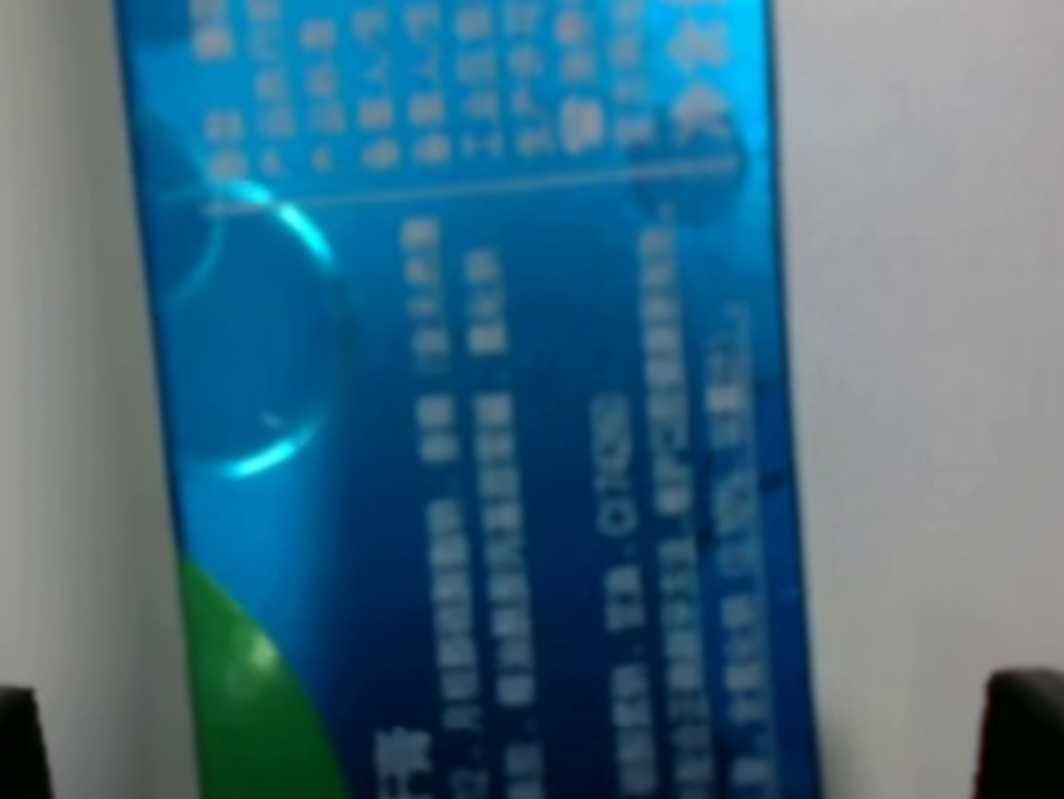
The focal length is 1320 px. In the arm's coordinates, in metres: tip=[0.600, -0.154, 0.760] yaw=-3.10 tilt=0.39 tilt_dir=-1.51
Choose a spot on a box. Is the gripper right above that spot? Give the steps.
Box: at (460, 432)
Going straight down, the gripper lands at: (488, 741)
Error right in the picture ≈ -0.003 m
Error up in the picture ≈ 0.029 m
Picture right, in the arm's axes = (cos(yaw), sin(yaw)) = (cos(-3.10), sin(-3.10)) = (-0.999, -0.042)
Picture up, in the arm's axes = (-sin(yaw), cos(yaw)) = (0.042, -0.999)
Move = error right · picture right + error up · picture up = -0.003 · (-0.999, -0.042) + 0.029 · (0.042, -0.999) = (0.004, -0.029) m
New position = tip + move = (0.600, -0.154) + (0.004, -0.029) = (0.604, -0.183) m
Distance to move = √(0.004² + (-0.029)²) = 0.029 m
Lined up (within 0.02 m)? 0.029 ≥ 0.02, so no
